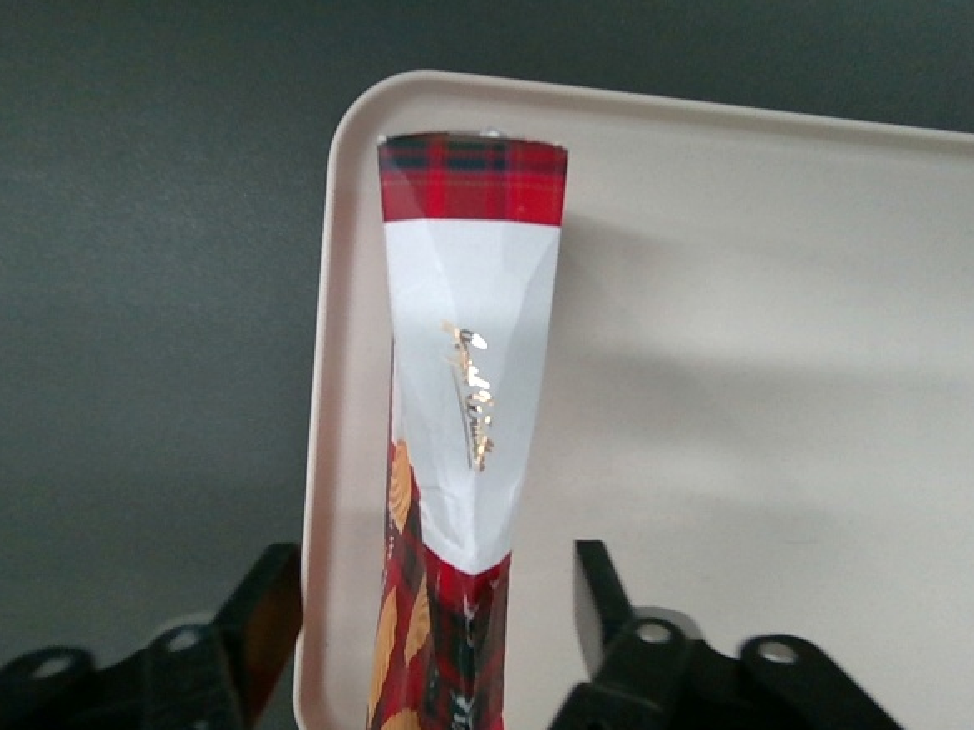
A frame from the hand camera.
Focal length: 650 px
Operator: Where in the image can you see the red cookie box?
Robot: <472, 363>
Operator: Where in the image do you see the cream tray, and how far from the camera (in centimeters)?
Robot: <773, 278>, 24.5 cm
